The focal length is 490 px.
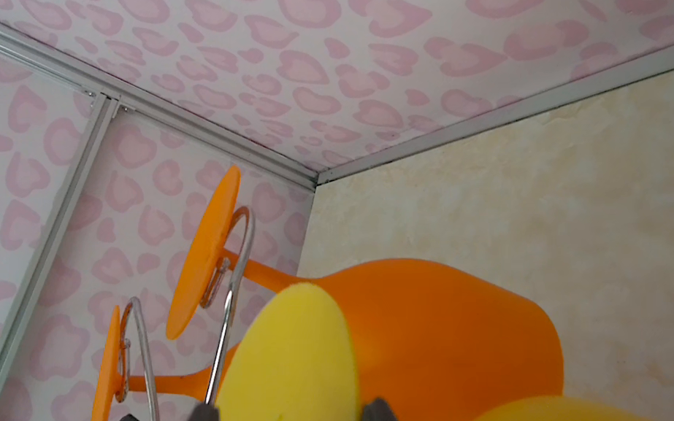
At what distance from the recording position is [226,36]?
23.27 inches

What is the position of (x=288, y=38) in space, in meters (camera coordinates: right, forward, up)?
(-0.060, 0.564, 0.194)

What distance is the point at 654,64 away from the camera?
1.449 feet

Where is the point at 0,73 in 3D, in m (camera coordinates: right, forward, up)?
(-0.525, 0.691, 0.199)

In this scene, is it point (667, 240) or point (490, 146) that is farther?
point (490, 146)

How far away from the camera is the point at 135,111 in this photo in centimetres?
78.7

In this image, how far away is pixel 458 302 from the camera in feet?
0.762

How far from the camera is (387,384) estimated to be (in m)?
0.227

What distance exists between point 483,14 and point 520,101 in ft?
0.426

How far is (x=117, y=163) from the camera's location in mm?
780

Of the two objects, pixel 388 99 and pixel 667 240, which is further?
pixel 388 99

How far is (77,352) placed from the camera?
0.735 metres

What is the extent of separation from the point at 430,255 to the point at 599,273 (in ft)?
0.647

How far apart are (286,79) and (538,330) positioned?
49.2 cm

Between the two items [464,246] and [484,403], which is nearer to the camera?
[484,403]

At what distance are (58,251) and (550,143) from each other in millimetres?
687

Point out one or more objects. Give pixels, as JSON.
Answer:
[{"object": "yellow wine glass", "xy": [286, 392]}]

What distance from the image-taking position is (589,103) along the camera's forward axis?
18.84 inches
